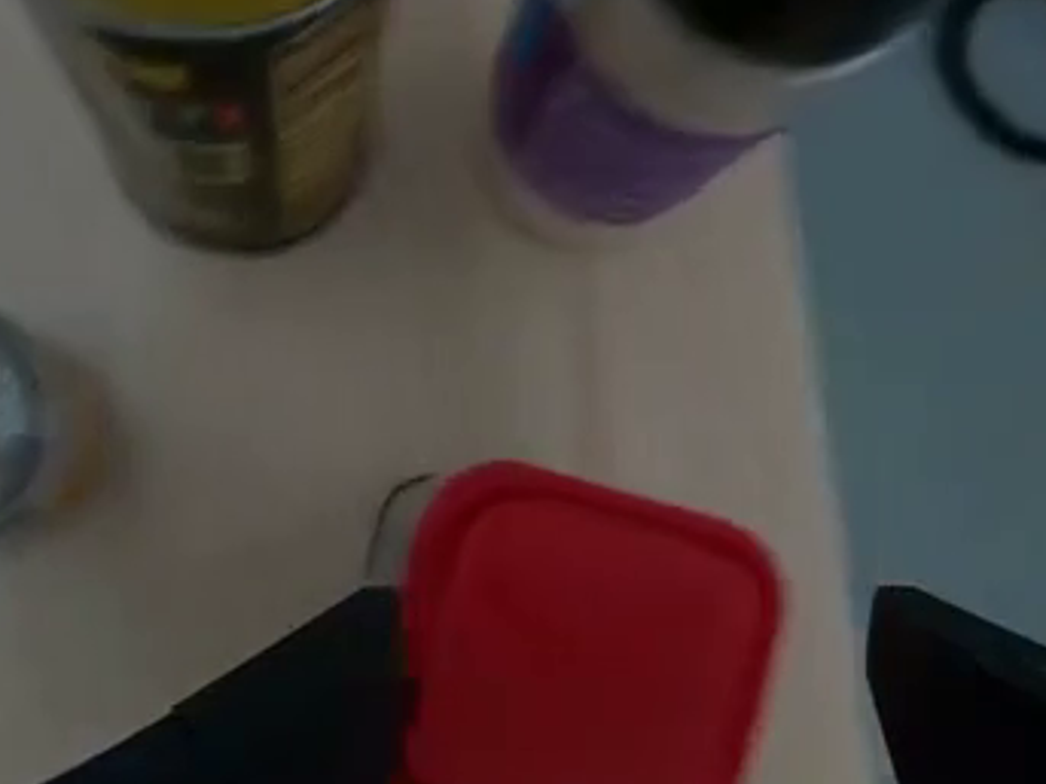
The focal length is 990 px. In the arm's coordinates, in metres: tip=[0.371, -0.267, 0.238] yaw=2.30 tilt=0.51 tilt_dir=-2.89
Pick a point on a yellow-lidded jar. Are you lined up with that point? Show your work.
Yellow-lidded jar: at (214, 50)
Going straight down, the gripper lands at: (619, 612)
Error right in the image ≈ -0.046 m
Error up in the image ≈ 0.058 m
Image right, in the arm's axes = (cos(yaw), sin(yaw)) = (cos(2.30), sin(2.30)) = (-0.666, 0.746)
Image up, in the arm's axes = (-sin(yaw), cos(yaw)) = (-0.746, -0.666)
Move = error right × image right + error up × image up = -0.046 × (-0.666, 0.746) + 0.058 × (-0.746, -0.666) = (-0.013, -0.073) m
New position = tip + move = (0.371, -0.267) + (-0.013, -0.073) = (0.358, -0.340) m
Length of the move = √((-0.013)² + (-0.073)²) = 0.074 m
Lined up (within 0.02 m)? 0.074 ≥ 0.02, so no
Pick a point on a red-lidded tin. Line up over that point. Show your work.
Red-lidded tin: at (568, 697)
Going straight down, the gripper lands at: (619, 612)
Error right in the image ≈ -0.006 m
Error up in the image ≈ -0.010 m
Image right, in the arm's axes = (cos(yaw), sin(yaw)) = (cos(2.30), sin(2.30)) = (-0.666, 0.746)
Image up, in the arm's axes = (-sin(yaw), cos(yaw)) = (-0.746, -0.666)
Move = error right × image right + error up × image up = -0.006 × (-0.666, 0.746) + (-0.010) × (-0.746, -0.666) = (0.011, 0.002) m
New position = tip + move = (0.371, -0.267) + (0.011, 0.002) = (0.382, -0.265) m
Length of the move = √(0.011² + 0.002²) = 0.011 m
Lined up to begin with (within 0.02 m)? 0.011 < 0.02, so yes
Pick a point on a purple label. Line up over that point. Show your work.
Purple label: at (635, 160)
Going straight down, the gripper lands at: (619, 612)
Error right in the image ≈ 0.011 m
Error up in the image ≈ 0.065 m
Image right, in the arm's axes = (cos(yaw), sin(yaw)) = (cos(2.30), sin(2.30)) = (-0.666, 0.746)
Image up, in the arm's axes = (-sin(yaw), cos(yaw)) = (-0.746, -0.666)
Move = error right × image right + error up × image up = 0.011 × (-0.666, 0.746) + 0.065 × (-0.746, -0.666) = (-0.056, -0.035) m
New position = tip + move = (0.371, -0.267) + (-0.056, -0.035) = (0.315, -0.302) m
Length of the move = √((-0.056)² + (-0.035)²) = 0.066 m
Lined up to begin with (within 0.02 m)? 0.066 ≥ 0.02, so no
